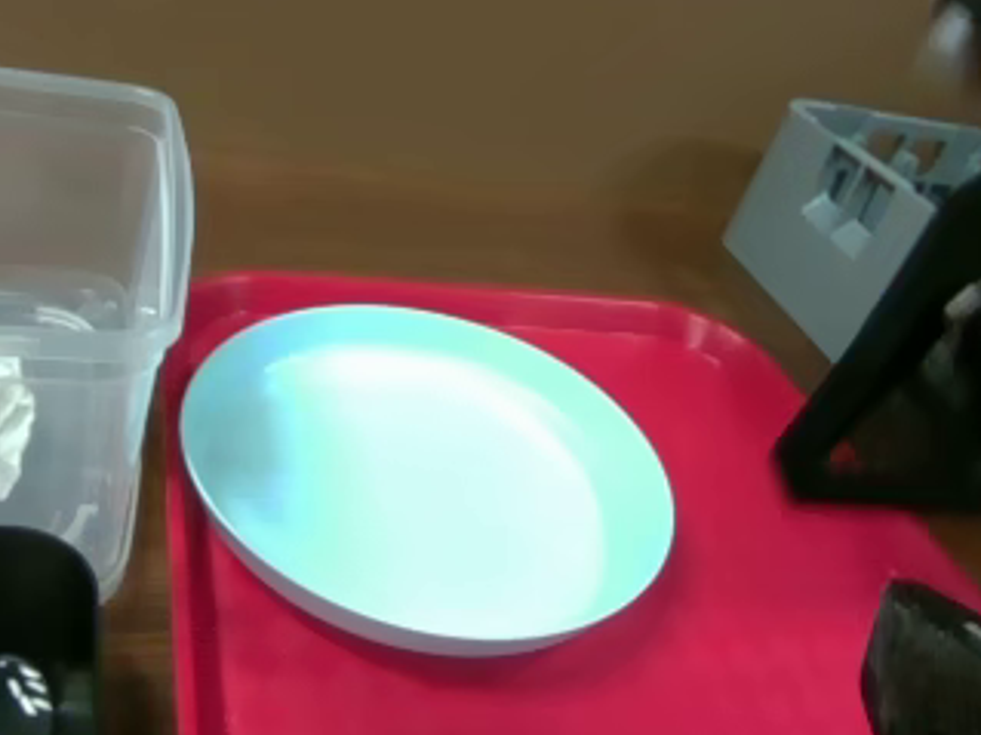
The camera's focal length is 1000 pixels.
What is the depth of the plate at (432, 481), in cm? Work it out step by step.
Real size ≈ 18.1 cm
Opposite edges: (183, 416), (670, 549)
Size in pixels = sqrt((670 - 183)^2 + (549 - 416)^2) = 505 px
Depth = focal length * real size / size in pixels = 1000 * 18.1 / 505 = 35.8 cm
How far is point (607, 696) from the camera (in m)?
0.313
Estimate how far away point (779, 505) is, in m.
0.419
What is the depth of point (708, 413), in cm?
47.0
